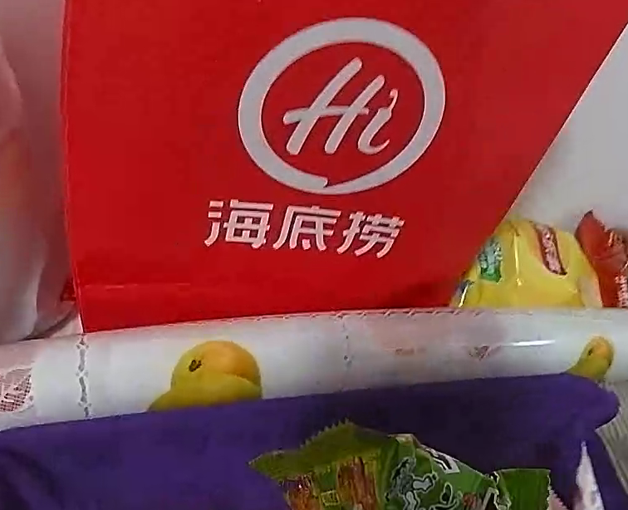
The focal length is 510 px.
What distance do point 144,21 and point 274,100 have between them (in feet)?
0.202

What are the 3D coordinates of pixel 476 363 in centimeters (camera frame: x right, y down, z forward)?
(8.9, 5.8, 26.5)

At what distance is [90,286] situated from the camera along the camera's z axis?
24.3 centimetres

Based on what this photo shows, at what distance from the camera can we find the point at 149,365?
209 millimetres

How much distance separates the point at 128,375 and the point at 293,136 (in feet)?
0.393

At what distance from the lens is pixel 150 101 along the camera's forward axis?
7.29 inches

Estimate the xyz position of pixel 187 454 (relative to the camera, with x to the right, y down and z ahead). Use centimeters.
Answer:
(-6.0, 8.6, 21.5)

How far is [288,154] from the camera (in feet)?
0.711

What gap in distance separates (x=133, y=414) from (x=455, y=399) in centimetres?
16.8

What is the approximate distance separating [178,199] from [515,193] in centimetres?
16.9

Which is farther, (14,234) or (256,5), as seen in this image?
(14,234)

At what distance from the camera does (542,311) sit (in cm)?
29.8

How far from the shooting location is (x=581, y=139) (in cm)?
38.8

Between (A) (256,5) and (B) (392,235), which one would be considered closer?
(A) (256,5)

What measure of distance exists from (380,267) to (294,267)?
4.6 cm

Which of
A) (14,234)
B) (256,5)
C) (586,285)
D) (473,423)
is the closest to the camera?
(256,5)

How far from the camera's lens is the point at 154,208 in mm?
222

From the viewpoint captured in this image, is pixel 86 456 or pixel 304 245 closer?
pixel 86 456

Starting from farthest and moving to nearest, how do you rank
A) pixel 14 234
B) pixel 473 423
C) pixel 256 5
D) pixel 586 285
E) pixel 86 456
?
pixel 586 285
pixel 473 423
pixel 14 234
pixel 86 456
pixel 256 5

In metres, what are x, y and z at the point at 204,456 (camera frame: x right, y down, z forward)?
(-0.052, 0.088, 0.217)

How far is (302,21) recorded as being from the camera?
175mm

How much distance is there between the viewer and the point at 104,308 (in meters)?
0.253

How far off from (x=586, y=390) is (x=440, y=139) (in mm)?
186
